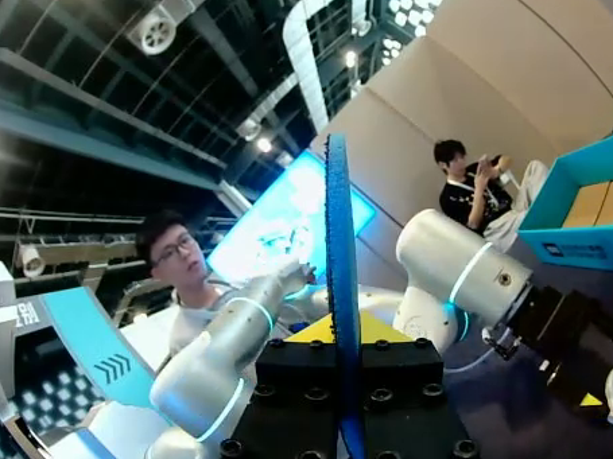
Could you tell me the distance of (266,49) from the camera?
5.706 m

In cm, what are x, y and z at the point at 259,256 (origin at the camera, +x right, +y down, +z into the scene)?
(-31.6, 18.0, 187.3)

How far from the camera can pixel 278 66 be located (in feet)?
20.660

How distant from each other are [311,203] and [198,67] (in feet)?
17.215

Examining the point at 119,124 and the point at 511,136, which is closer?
the point at 511,136

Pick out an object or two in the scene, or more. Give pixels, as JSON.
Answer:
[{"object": "insole", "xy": [341, 268]}]

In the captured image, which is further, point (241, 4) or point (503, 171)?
point (241, 4)

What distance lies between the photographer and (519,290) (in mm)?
258

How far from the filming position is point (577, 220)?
0.521 metres

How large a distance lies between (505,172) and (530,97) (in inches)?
32.96

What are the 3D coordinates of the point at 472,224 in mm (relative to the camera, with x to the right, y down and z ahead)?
(990, -20, 1501)

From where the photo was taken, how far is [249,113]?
257.90 inches

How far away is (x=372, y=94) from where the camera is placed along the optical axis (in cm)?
193.9

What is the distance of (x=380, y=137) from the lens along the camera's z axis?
1.953 m

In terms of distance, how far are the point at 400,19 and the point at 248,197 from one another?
6.547m

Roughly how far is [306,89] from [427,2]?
145.82 inches

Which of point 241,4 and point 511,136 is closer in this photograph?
point 511,136

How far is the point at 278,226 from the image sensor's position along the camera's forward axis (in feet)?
6.169
